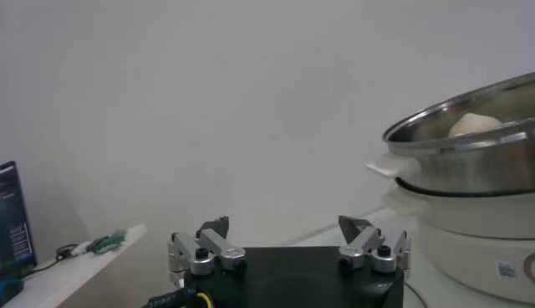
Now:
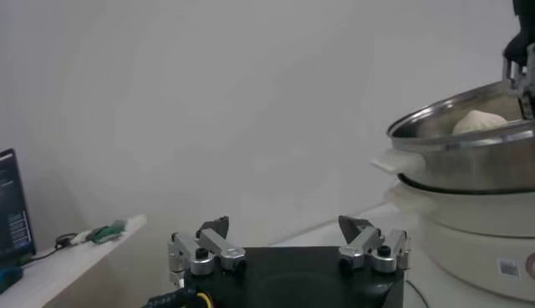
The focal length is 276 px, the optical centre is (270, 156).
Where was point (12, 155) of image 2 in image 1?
[13, 167]
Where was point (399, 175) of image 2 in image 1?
[396, 179]
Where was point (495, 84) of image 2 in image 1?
[490, 85]
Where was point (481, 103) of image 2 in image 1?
[476, 105]
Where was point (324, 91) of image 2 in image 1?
[321, 97]
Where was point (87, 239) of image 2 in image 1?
[87, 250]
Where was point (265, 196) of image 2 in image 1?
[265, 202]
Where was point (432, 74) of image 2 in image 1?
[428, 77]
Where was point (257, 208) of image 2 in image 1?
[257, 215]
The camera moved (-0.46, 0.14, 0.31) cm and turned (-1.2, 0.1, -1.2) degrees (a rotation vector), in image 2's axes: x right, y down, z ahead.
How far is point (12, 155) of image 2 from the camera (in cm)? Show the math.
In image 1: (13, 167)
Lens distortion: small
Corrected for the turn = (13, 167) rotated by (1.2, -0.1, 1.2) degrees = (12, 156)
Parallax in y = 156 - 155 = 1 px, too small to triangulate
Depth by eye: about 60.8 cm
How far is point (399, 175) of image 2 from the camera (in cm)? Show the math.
In image 1: (396, 179)
Lens distortion: small
Corrected for the turn = (396, 179) rotated by (1.2, -0.1, 1.2) degrees = (395, 176)
Parallax in x = 395 - 399 = -4 px, too small to triangulate
Depth by eye: about 42.6 cm
